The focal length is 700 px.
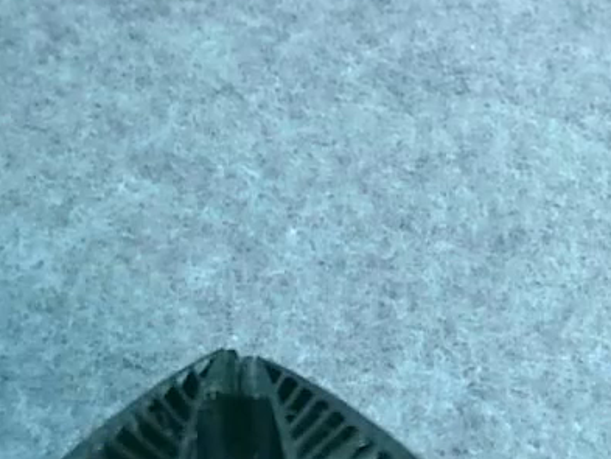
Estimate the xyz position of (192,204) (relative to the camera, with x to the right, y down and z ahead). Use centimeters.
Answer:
(-2.6, -0.6, 15.9)

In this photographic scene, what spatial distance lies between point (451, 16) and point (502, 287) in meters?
0.074

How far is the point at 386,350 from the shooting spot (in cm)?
16.3

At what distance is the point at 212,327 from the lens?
154 millimetres

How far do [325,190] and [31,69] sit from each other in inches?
2.85

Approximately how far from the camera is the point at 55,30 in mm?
161

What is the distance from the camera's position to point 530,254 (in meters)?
0.178

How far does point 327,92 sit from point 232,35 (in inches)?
1.07

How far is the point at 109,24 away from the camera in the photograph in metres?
0.165

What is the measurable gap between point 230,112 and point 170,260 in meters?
0.039

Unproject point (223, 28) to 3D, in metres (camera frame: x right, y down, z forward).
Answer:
(-0.020, -0.049, 0.172)

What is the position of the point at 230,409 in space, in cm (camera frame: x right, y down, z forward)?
(-1.2, 2.8, 10.9)

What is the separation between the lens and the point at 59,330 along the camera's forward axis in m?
0.146

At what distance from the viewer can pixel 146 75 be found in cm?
16.4

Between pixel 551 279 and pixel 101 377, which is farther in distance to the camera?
pixel 551 279

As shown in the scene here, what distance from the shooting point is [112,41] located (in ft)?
0.538

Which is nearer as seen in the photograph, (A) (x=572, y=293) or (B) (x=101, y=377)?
(B) (x=101, y=377)

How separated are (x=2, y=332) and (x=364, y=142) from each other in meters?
0.093

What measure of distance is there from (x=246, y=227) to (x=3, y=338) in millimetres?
56

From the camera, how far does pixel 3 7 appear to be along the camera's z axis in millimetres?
160

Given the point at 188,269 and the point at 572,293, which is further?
the point at 572,293
